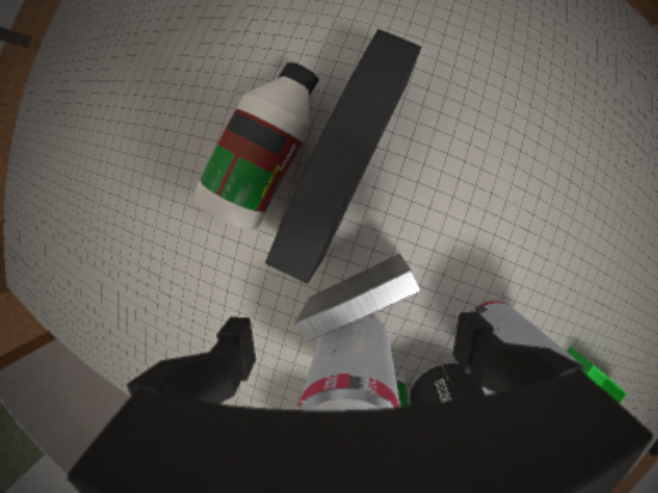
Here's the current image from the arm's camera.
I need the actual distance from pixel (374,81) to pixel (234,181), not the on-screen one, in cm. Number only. 11.4
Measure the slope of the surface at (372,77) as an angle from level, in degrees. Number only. 0
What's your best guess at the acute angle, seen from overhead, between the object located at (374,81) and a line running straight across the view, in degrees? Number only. 65
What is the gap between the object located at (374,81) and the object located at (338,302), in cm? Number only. 2.4
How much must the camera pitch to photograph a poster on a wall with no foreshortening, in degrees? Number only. 79
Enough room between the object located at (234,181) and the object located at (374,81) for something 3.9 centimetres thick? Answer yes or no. no
